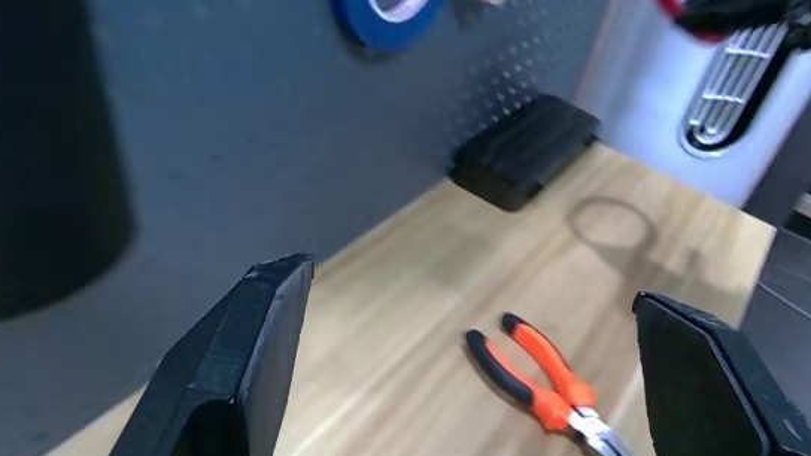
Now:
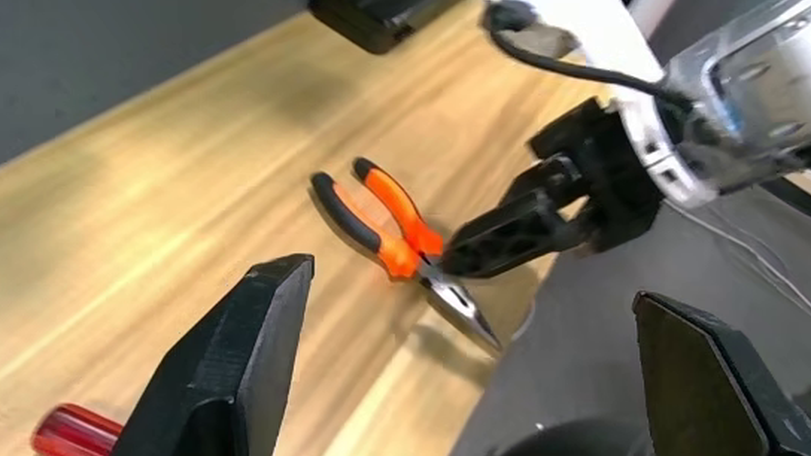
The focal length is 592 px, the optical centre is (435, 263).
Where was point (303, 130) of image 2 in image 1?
[452, 290]
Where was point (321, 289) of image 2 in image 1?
[481, 444]
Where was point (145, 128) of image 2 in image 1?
[320, 298]
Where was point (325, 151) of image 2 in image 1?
[474, 309]
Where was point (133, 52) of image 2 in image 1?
[314, 237]
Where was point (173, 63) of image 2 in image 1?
[343, 240]
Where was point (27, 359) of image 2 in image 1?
out of view
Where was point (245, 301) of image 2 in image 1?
on the gripper
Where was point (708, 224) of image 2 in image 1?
out of view
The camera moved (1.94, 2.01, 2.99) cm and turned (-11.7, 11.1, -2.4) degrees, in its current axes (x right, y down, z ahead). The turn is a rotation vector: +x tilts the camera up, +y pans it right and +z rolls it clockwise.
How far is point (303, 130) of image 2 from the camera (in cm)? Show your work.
Match in image 1: (452, 290)
Lens distortion: small
Without the rotation = (452, 290) rotated by (11.7, -11.1, 2.4) degrees = (337, 166)
Parallax in y = 166 - 130 = 36 px
Pixels from centre = 166 - 263 = -97 px
Depth = (focal length × move down - pixels from centre × move ahead) / parallax = (592 × 2.01 - (-97) × 2.99) / 36 = (1189.92 - (-290.03)) / 36 = 1479.95 / 36 = 41.1 cm
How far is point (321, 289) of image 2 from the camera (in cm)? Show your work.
Match in image 1: (481, 444)
Lens distortion: small
Without the rotation = (481, 444) rotated by (11.7, -11.1, 2.4) degrees = (361, 317)
Parallax in x = 361 - 321 = 40 px
Pixels from centre = 361 - 435 = -74 px
Depth = (focal length × move right - pixels from centre × move ahead) / parallax = (592 × 1.94 - (-74) × 2.99) / 40 = (1148.48 - (-221.26)) / 40 = 1369.74 / 40 = 34.2 cm
